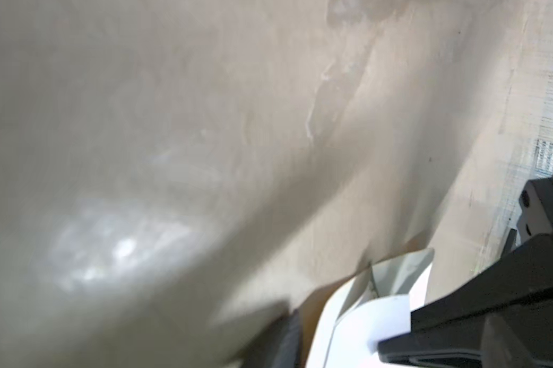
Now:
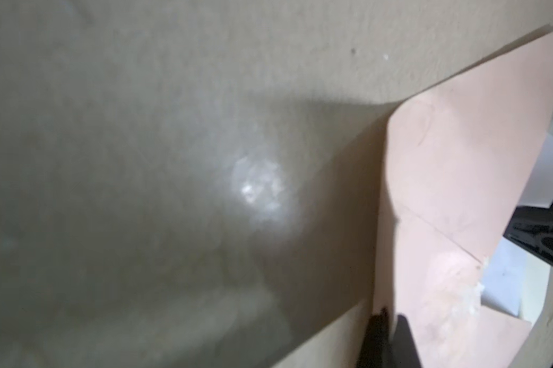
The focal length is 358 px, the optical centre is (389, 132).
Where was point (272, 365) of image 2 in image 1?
out of view
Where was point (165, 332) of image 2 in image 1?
out of view
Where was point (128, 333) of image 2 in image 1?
out of view
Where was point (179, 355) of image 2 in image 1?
out of view
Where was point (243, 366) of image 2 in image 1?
out of view
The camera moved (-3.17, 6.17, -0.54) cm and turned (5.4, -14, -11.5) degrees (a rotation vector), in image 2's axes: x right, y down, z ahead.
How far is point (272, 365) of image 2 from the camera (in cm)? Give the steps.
Match in image 1: out of view, so can't triangulate
Estimated depth ≈ 8.7 cm
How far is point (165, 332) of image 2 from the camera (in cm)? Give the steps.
Match in image 1: out of view, so can't triangulate
Estimated depth ≈ 6.5 cm
